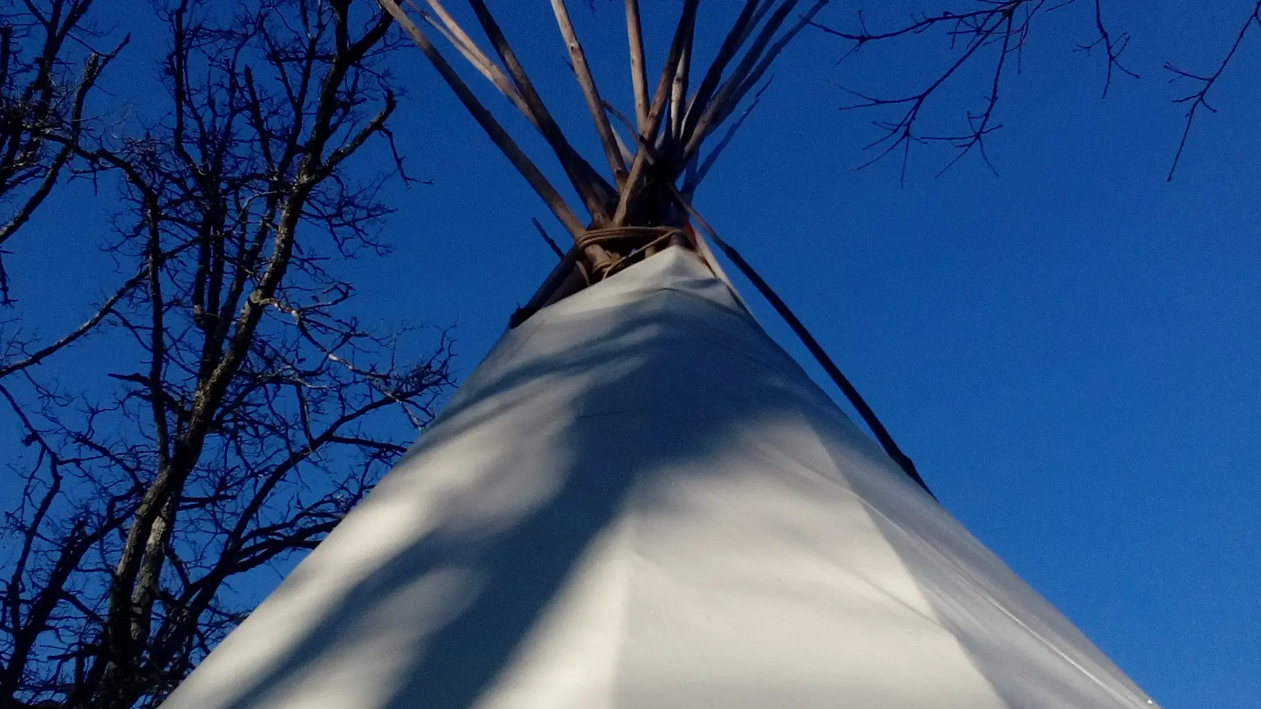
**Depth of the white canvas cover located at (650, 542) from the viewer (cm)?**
437.4 centimeters.

